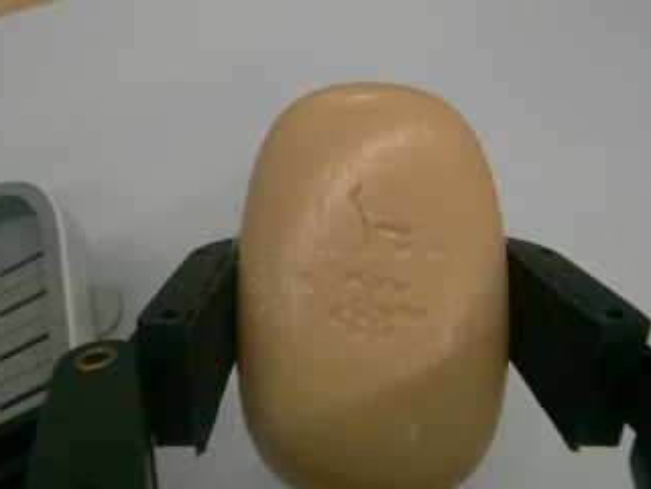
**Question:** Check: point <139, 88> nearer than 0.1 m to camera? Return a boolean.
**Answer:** false

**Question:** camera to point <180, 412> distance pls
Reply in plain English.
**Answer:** Estimated at 0.069 m.

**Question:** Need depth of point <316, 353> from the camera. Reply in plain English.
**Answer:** About 0.076 m.

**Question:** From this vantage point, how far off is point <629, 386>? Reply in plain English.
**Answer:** Point <629, 386> sits about 0.068 m away.

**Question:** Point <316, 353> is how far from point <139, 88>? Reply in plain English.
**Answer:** Somewhere around 0.243 m.

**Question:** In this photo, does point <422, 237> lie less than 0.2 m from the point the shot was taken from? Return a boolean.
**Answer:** true

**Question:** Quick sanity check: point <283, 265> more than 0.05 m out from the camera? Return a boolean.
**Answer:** true

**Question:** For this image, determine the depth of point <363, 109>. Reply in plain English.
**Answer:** Roughly 0.088 m.

